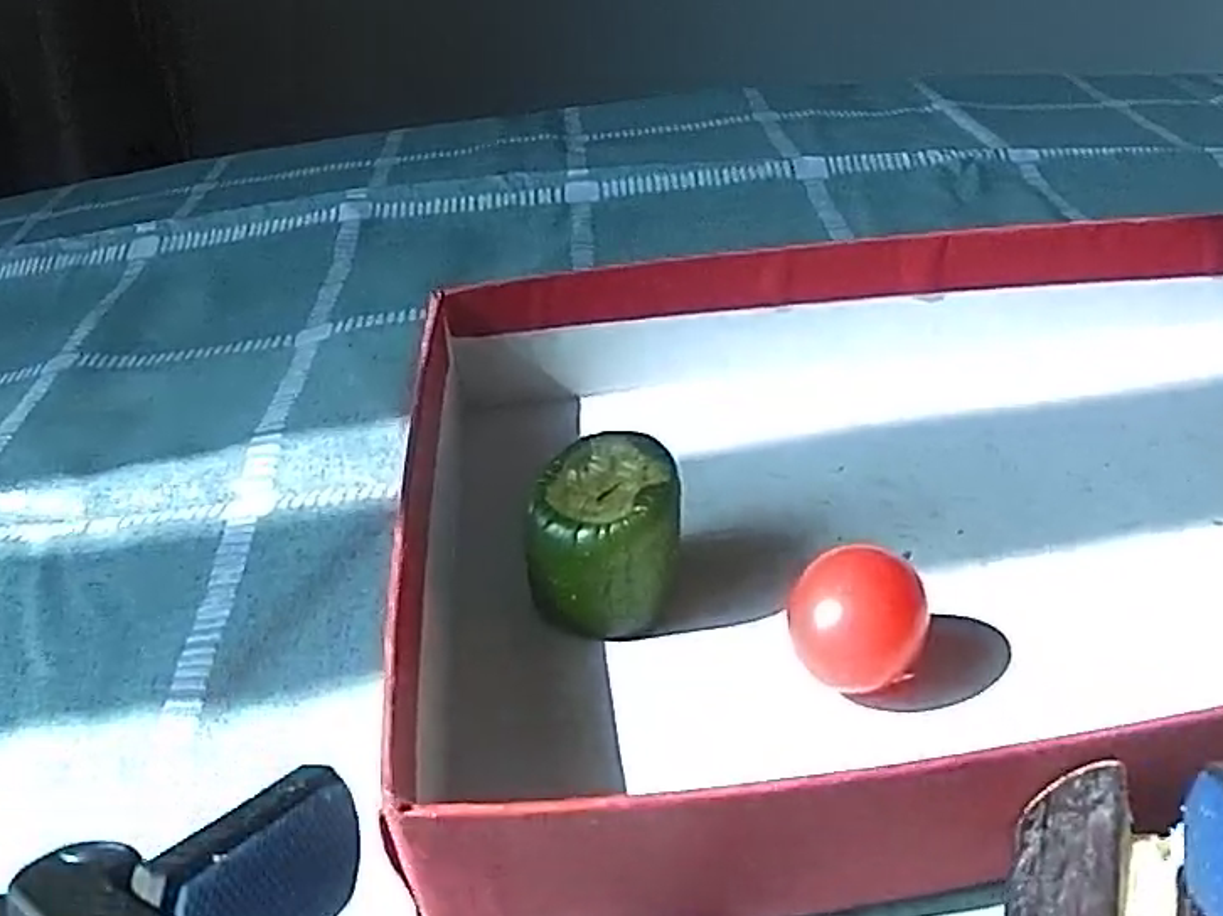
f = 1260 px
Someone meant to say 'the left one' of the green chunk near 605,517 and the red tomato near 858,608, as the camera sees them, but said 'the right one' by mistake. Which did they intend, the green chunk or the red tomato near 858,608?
The green chunk.
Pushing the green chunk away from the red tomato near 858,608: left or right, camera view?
Left.
